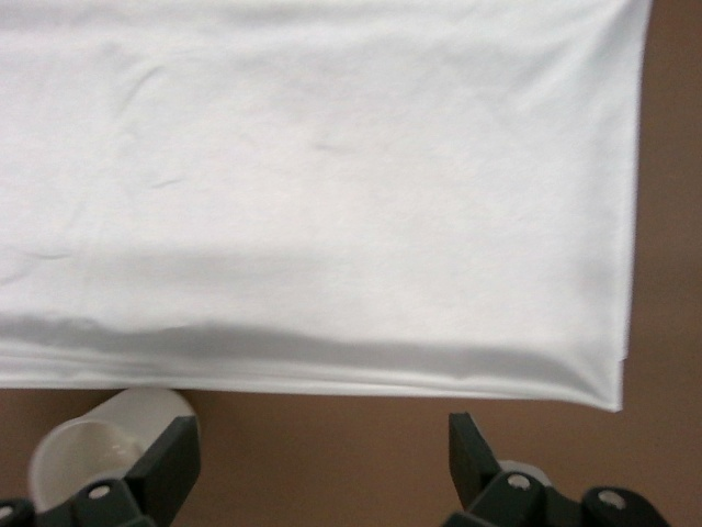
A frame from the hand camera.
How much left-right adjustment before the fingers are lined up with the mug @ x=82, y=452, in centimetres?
left 19.9 centimetres
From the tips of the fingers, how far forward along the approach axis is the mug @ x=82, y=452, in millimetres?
155 millimetres
